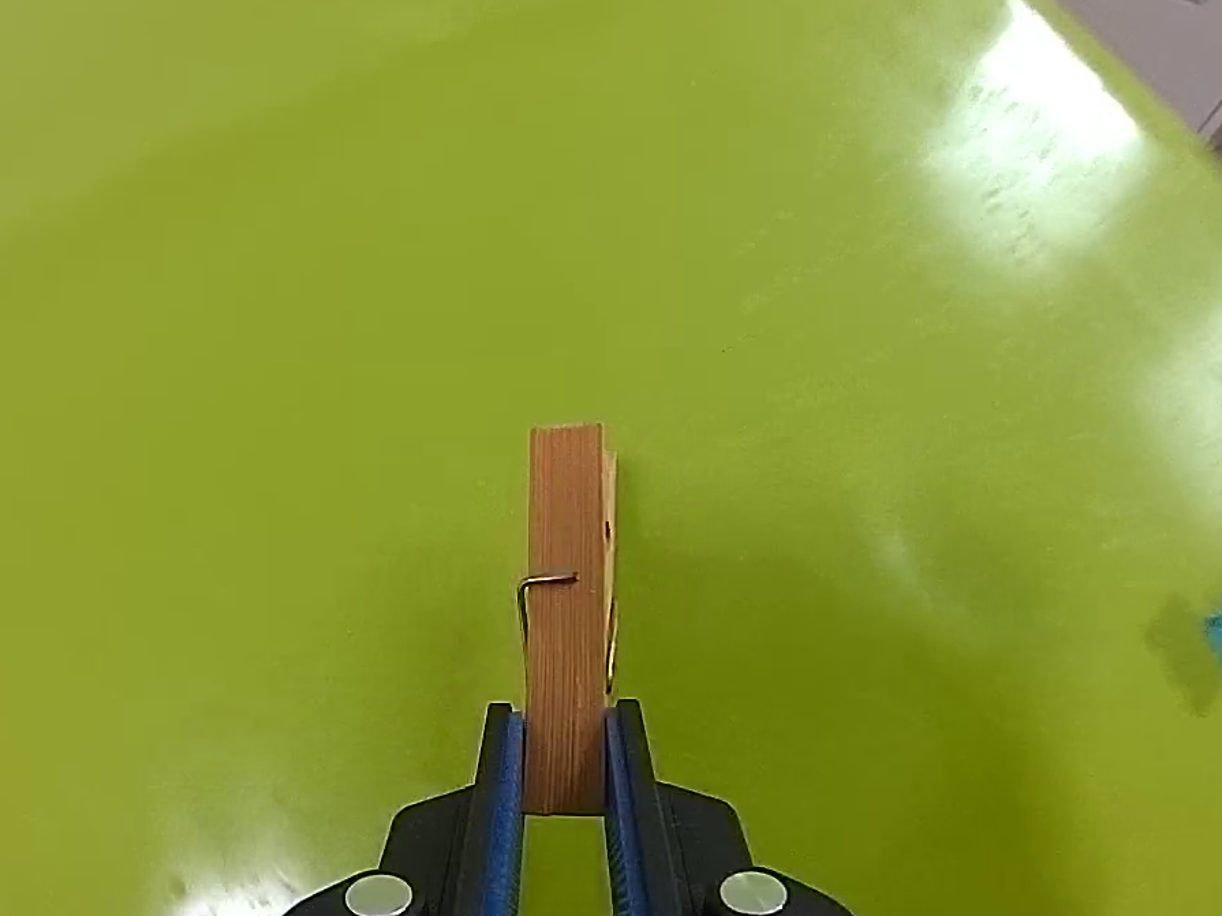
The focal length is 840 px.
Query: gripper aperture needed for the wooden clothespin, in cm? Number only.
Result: 1.4
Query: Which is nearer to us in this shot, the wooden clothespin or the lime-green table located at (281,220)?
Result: wooden clothespin
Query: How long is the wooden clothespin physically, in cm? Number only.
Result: 6.0
